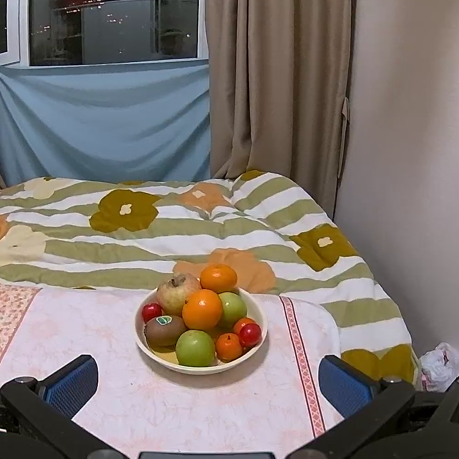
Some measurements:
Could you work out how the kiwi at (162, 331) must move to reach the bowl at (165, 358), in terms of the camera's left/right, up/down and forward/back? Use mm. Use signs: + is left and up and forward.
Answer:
[-3, -39, 0]
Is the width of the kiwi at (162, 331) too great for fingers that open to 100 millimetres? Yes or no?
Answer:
no
